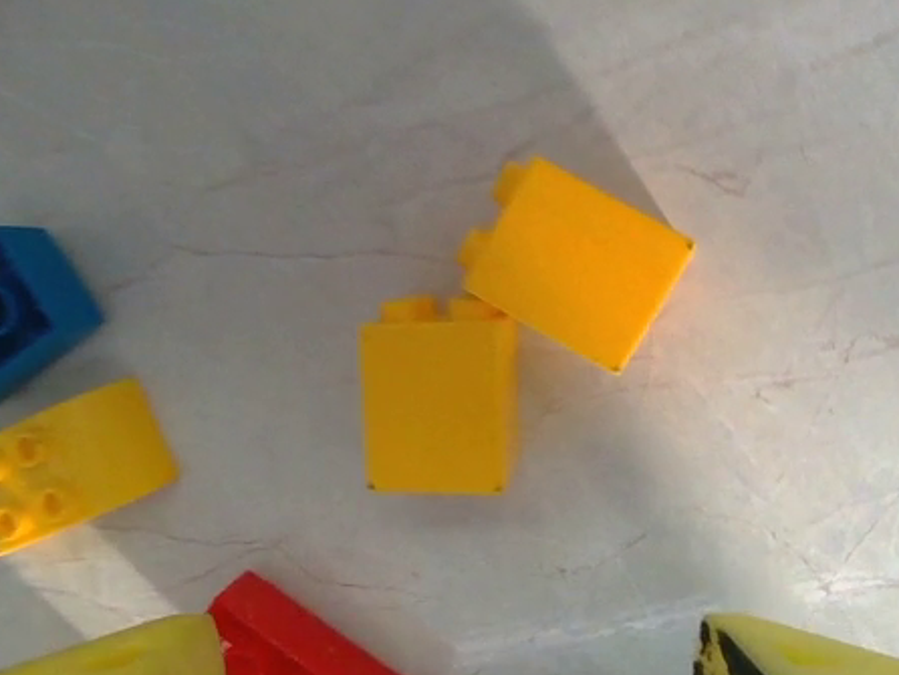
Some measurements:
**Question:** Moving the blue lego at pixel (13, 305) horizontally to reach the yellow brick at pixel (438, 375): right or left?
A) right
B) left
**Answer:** A)

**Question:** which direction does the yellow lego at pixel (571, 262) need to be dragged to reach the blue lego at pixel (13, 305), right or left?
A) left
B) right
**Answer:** A)

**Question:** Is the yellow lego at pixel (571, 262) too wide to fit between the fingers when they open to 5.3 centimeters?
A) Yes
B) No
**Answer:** B)

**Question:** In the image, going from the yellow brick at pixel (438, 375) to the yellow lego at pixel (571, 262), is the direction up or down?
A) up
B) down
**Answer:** A)

